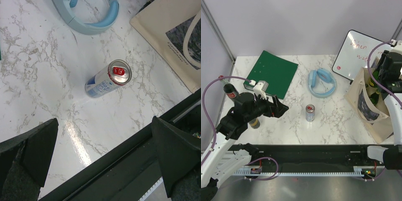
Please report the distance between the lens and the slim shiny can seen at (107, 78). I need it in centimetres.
approx. 31.6 centimetres
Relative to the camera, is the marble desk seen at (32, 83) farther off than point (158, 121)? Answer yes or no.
yes
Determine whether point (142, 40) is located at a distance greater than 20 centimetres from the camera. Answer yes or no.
yes
